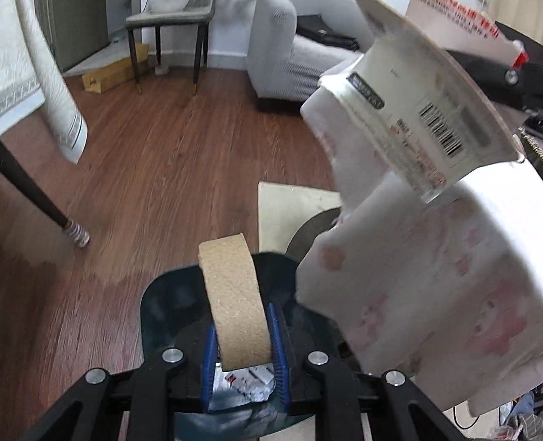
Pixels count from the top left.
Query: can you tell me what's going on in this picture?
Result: a gripper with blue-edged fingers holds a tan, block-like item above a dark bin on a wood floor, with a patterned cloth hanging on the right and some chairs in the background.
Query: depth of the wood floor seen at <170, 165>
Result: 0.820 metres
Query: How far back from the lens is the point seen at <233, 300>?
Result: 0.101 metres
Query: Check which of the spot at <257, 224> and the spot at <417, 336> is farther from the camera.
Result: The spot at <257, 224>
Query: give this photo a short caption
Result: gripper holding an item over a bin
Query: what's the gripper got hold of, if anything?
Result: it's holding a tan, brownish block-shaped item between its blue-edged fingers.
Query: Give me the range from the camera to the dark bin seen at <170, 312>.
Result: 0.373 metres
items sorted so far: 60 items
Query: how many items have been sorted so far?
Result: 60 items
